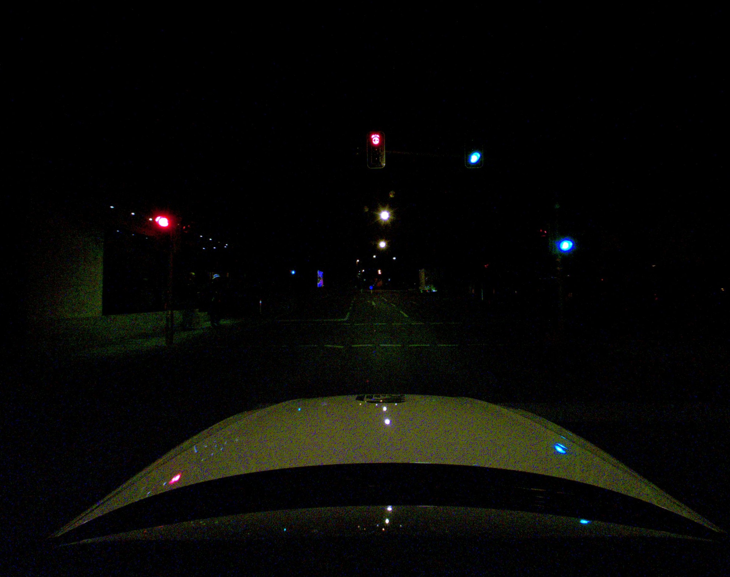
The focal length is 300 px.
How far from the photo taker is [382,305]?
20.8 m

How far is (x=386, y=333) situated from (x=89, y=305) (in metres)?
7.39

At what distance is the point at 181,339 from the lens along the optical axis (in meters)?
8.27

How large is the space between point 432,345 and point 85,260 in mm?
8284

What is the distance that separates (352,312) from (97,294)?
33.8ft

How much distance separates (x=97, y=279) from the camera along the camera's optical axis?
749 cm

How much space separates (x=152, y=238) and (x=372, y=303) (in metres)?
15.0

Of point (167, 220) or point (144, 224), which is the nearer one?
point (167, 220)

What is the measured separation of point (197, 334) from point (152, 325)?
4.42 ft

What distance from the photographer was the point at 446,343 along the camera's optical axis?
24.8 ft

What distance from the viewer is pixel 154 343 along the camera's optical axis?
7864 mm

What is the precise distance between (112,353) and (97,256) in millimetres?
2453

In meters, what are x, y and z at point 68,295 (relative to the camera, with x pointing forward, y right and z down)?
(6.80, -6.42, 0.15)

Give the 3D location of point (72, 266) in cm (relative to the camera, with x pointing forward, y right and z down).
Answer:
(690, -643, -47)

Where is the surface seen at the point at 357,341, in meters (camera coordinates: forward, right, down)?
(7.91, -0.17, 1.36)

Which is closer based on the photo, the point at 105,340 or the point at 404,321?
the point at 105,340

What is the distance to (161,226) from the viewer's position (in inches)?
341

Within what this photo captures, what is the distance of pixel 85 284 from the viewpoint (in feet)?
23.6

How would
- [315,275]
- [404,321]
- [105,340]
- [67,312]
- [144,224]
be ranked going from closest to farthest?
[67,312]
[105,340]
[144,224]
[404,321]
[315,275]

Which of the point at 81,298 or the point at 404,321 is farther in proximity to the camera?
the point at 404,321

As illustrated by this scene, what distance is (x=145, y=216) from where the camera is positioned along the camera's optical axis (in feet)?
25.0

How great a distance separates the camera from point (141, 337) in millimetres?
8542

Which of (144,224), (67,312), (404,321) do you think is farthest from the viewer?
(404,321)
